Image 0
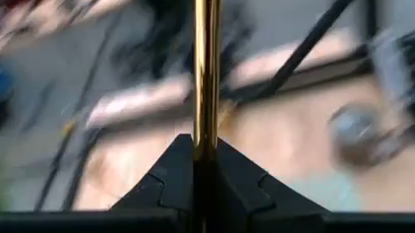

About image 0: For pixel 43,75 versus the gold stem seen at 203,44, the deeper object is pixel 43,75.
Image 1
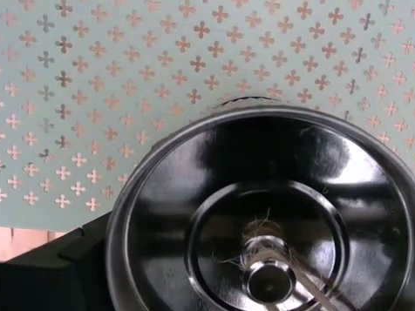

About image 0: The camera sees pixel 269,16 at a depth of 271.1 cm.
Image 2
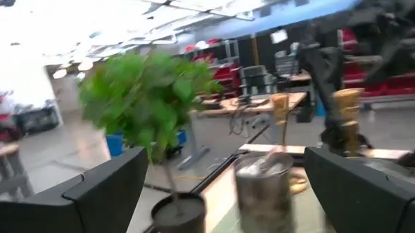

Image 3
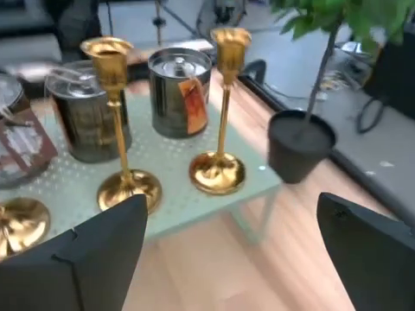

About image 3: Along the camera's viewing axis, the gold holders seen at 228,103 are 26.5 cm out.
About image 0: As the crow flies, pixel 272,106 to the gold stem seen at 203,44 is 71.1 cm.
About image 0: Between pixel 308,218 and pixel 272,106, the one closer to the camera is pixel 308,218.
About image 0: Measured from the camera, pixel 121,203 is 6.2 cm away.
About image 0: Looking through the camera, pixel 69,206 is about 73.6 cm away.
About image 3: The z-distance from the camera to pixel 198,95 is 31.7 cm.
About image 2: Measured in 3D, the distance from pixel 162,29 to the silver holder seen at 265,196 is 553.8 cm.
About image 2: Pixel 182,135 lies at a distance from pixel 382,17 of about 328.3 cm.
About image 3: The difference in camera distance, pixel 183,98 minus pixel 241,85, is -46.2 cm.
